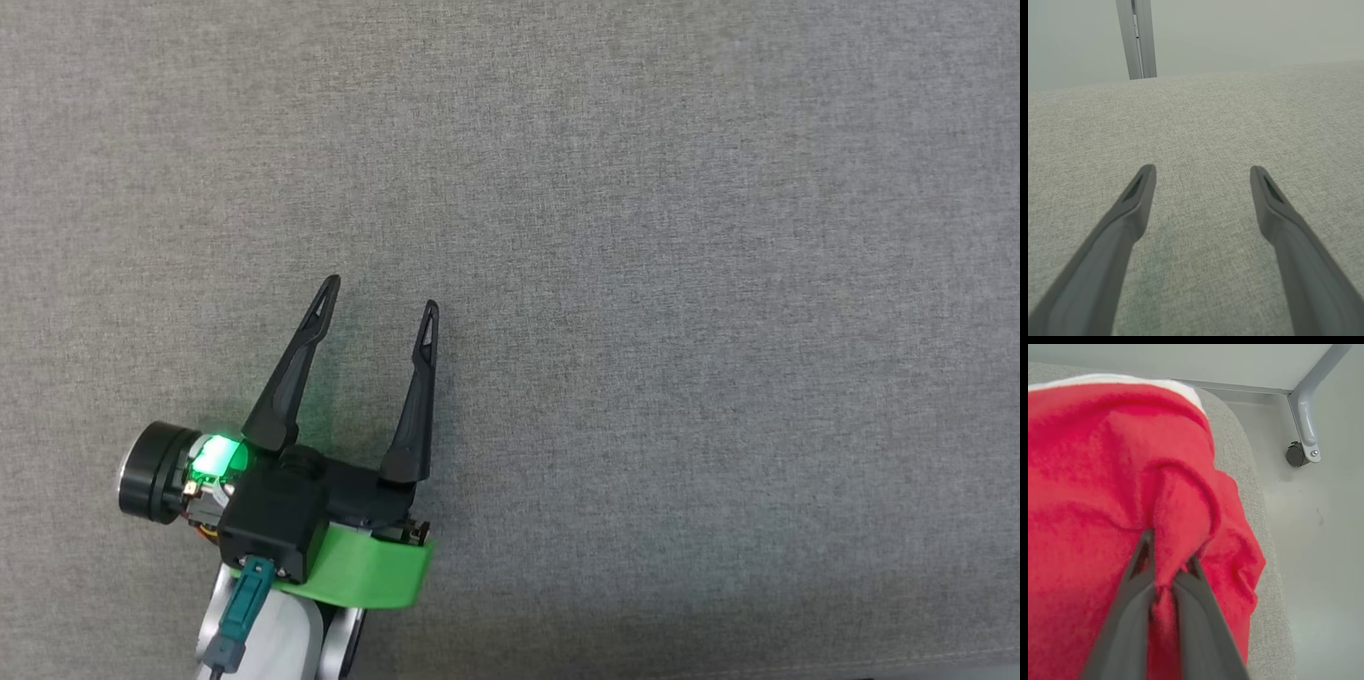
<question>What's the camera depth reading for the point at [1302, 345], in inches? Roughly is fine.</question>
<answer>Around 25 inches.</answer>
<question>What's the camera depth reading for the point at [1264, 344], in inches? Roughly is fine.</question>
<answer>Around 25 inches.</answer>
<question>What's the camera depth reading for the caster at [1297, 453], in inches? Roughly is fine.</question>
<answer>Around 28 inches.</answer>
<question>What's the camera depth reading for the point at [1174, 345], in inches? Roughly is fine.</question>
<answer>Around 23 inches.</answer>
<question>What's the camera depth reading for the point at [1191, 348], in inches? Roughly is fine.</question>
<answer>Around 23 inches.</answer>
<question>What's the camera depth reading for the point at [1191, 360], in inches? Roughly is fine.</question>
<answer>Around 25 inches.</answer>
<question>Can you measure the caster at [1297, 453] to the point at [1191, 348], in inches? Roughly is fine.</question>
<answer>Somewhere around 13 inches.</answer>
